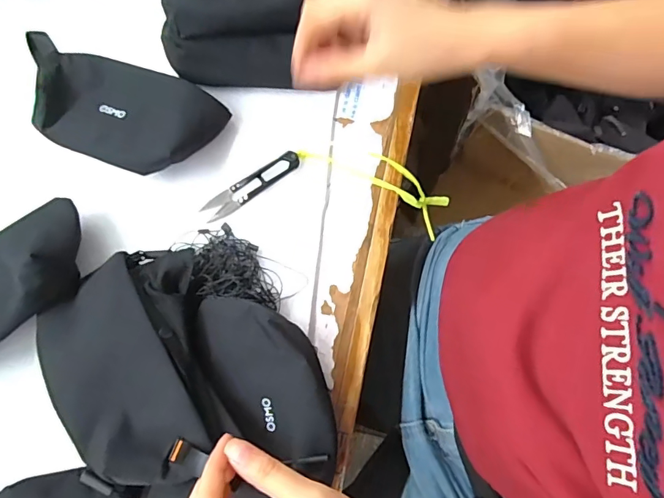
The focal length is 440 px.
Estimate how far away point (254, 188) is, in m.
0.40
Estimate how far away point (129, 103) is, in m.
0.39
